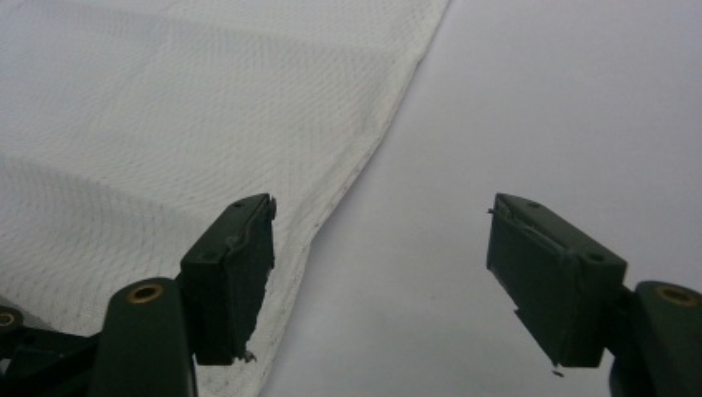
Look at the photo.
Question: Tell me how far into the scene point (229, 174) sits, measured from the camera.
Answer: around 20.2 cm

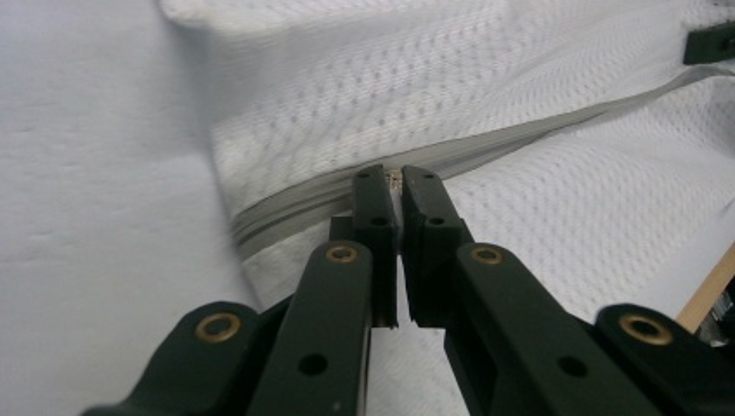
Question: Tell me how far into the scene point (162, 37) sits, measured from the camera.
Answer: around 11.3 cm

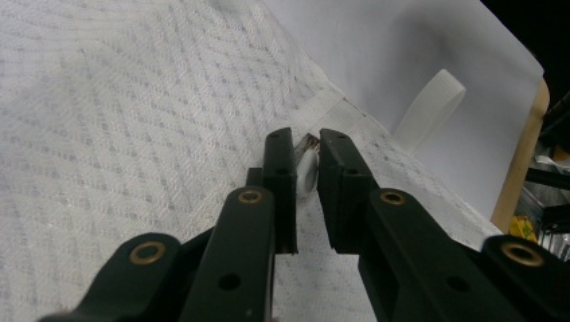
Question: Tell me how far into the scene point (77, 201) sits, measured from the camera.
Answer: around 8.5 cm

